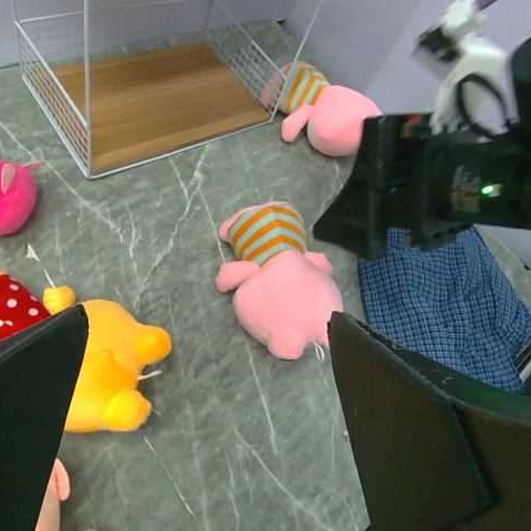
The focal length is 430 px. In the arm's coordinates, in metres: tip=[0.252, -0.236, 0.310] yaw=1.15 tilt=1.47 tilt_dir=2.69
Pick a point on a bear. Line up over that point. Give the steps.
Bear: pixel (97, 360)
Going straight down, the gripper lands at: (133, 461)
Error right in the image ≈ -0.043 m
Error up in the image ≈ 0.059 m
Image right, in the arm's axes = (cos(yaw), sin(yaw)) = (cos(1.15), sin(1.15)) = (0.408, 0.913)
Image up, in the arm's axes = (-sin(yaw), cos(yaw)) = (-0.913, 0.408)
Move = error right × image right + error up × image up = -0.043 × (0.408, 0.913) + 0.059 × (-0.913, 0.408) = (-0.071, -0.015) m
New position = tip + move = (0.252, -0.236) + (-0.071, -0.015) = (0.181, -0.251) m
Distance to move = √((-0.071)² + (-0.015)²) = 0.073 m
Lined up already (within 0.02 m)? 0.073 ≥ 0.02, so no
